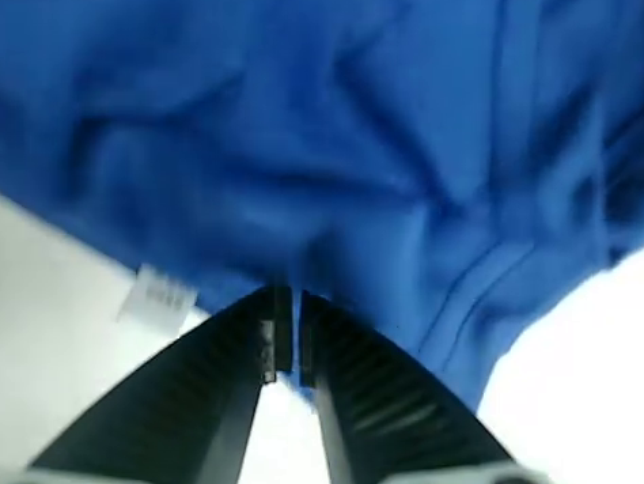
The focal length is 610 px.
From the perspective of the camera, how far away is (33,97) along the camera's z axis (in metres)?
0.13

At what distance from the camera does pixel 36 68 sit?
0.13 m

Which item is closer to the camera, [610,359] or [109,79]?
[109,79]

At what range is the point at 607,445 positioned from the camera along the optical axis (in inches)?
6.87

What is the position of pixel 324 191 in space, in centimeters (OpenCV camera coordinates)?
(0.0, -1.2, 13.8)

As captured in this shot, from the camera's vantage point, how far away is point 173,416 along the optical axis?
9.4cm

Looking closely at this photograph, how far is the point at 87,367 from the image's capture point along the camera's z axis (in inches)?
6.68

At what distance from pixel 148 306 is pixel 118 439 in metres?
0.07

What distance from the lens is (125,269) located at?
15.1 cm

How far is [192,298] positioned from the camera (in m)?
0.15

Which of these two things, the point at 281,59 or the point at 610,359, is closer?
the point at 281,59

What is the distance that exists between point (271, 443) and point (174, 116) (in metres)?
0.10

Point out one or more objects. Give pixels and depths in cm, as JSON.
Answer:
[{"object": "small white label", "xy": [156, 295], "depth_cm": 15.6}]

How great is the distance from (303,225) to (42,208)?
0.06 meters

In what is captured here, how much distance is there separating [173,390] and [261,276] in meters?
0.05

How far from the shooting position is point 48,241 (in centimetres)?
15.2

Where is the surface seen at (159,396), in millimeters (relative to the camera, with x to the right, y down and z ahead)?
(-26, 24, 98)

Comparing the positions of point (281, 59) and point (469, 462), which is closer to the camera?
point (469, 462)
